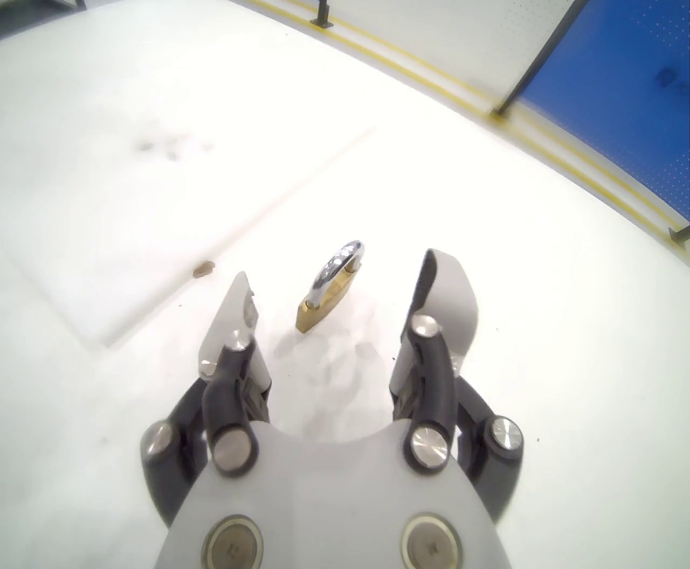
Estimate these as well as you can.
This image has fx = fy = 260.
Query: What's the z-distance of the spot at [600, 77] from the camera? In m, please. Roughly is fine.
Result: Approximately 1.24 meters.
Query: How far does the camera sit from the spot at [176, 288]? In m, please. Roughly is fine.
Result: It's roughly 0.16 meters from the lens.
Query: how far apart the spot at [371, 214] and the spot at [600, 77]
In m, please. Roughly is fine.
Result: 2.04 meters or so.
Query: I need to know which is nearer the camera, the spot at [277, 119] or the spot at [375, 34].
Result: the spot at [277, 119]
